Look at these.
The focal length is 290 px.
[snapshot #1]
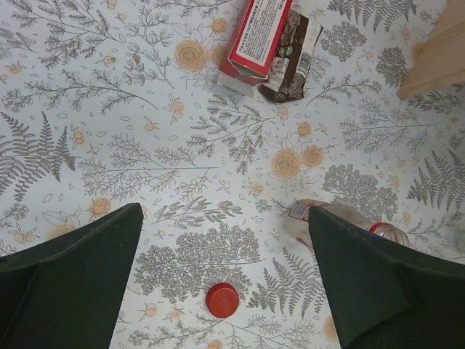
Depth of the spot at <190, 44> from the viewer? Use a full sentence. Relative to the camera, the spot at <190, 44> sits at a depth of 351 millimetres.
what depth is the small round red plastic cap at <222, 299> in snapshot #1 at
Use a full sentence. The range from the camera to the small round red plastic cap at <222, 299> in snapshot #1 is 343 millimetres.
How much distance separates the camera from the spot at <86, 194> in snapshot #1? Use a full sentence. Looking through the camera, the spot at <86, 194> in snapshot #1 is about 320 millimetres away.
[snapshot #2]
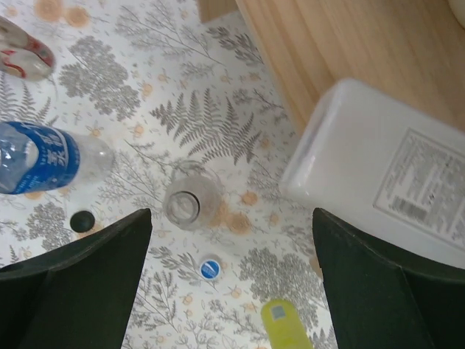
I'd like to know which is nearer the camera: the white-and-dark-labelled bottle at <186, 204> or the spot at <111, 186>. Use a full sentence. Of the two, the white-and-dark-labelled bottle at <186, 204> and the spot at <111, 186>, the one nearest the camera is the white-and-dark-labelled bottle at <186, 204>.
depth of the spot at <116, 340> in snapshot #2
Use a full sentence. As far as I can tell, the spot at <116, 340> in snapshot #2 is 107 millimetres from the camera.
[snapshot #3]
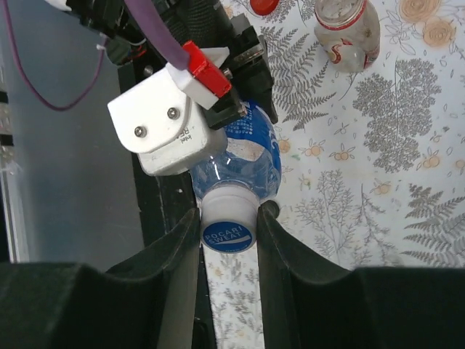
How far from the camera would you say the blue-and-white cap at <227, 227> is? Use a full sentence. Measured from the camera, the blue-and-white cap at <227, 227> is 137 millimetres away.
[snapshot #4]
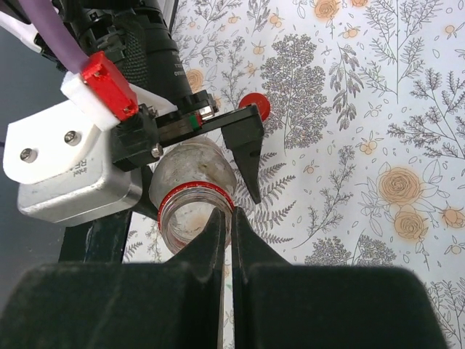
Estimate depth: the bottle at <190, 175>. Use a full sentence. The bottle at <190, 175> sits 172 millimetres from the camera.
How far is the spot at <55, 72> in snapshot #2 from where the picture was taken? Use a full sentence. Relative to the camera, the spot at <55, 72> in snapshot #2 sits at a depth of 407 millimetres.
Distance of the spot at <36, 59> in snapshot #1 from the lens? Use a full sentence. The spot at <36, 59> in snapshot #1 sits 310 millimetres from the camera.
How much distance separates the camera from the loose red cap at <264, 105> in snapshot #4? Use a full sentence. From where the picture was taken, the loose red cap at <264, 105> in snapshot #4 is about 356 millimetres away.
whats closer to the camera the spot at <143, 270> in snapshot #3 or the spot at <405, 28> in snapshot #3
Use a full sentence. Between the spot at <143, 270> in snapshot #3 and the spot at <405, 28> in snapshot #3, the one more in the foreground is the spot at <143, 270> in snapshot #3.
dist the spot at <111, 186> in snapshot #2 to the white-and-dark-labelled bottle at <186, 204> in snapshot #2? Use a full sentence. The actual distance between the spot at <111, 186> in snapshot #2 and the white-and-dark-labelled bottle at <186, 204> in snapshot #2 is close to 190 millimetres.
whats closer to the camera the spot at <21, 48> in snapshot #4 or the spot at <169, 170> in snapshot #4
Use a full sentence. In the comparison between the spot at <21, 48> in snapshot #4 and the spot at <169, 170> in snapshot #4, the closer to the camera is the spot at <169, 170> in snapshot #4.
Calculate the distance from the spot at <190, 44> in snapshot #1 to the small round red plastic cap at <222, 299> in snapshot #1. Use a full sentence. The estimated distance from the small round red plastic cap at <222, 299> in snapshot #1 to the spot at <190, 44> in snapshot #1 is 315 millimetres.
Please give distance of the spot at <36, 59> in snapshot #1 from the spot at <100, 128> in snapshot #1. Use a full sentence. The 3D distance between the spot at <36, 59> in snapshot #1 and the spot at <100, 128> in snapshot #1 comes to 99 millimetres.
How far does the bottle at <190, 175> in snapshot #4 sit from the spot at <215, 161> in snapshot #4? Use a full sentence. The bottle at <190, 175> in snapshot #4 lies at a distance from the spot at <215, 161> in snapshot #4 of about 24 millimetres.
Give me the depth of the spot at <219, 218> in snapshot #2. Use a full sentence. The camera depth at the spot at <219, 218> in snapshot #2 is 409 millimetres.
